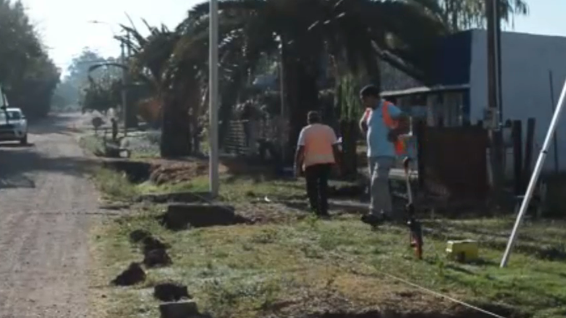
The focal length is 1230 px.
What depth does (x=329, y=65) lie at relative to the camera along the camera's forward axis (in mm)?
30211

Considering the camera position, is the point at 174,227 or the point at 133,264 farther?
the point at 174,227

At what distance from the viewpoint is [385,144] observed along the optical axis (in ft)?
48.2

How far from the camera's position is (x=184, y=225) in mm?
17049

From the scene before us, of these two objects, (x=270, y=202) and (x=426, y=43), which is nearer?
(x=270, y=202)

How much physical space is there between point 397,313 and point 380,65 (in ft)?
77.7

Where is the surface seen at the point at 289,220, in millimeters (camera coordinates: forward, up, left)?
(16362, -815, -88)

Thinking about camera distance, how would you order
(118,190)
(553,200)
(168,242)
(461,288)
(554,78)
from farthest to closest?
(554,78) > (118,190) > (553,200) > (168,242) > (461,288)

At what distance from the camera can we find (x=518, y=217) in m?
11.9

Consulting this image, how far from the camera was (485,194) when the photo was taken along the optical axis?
18.3 metres

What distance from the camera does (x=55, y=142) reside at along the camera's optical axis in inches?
2338

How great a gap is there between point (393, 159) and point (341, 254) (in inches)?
113

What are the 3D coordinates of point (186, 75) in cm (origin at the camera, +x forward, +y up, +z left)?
(2931, 199, 229)

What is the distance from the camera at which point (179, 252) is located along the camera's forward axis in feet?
43.6

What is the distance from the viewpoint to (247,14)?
28.4 m

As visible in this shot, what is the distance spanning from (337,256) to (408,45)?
1681cm

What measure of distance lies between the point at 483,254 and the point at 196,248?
3.22 m

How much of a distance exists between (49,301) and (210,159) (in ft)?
40.3

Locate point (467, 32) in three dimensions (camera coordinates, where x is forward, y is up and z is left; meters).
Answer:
(28.98, 2.98, -4.36)

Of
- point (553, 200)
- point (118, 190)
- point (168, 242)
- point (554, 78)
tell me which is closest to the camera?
point (168, 242)

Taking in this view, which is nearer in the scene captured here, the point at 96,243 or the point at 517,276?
the point at 517,276

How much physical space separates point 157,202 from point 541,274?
37.0 ft

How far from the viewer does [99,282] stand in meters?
11.2
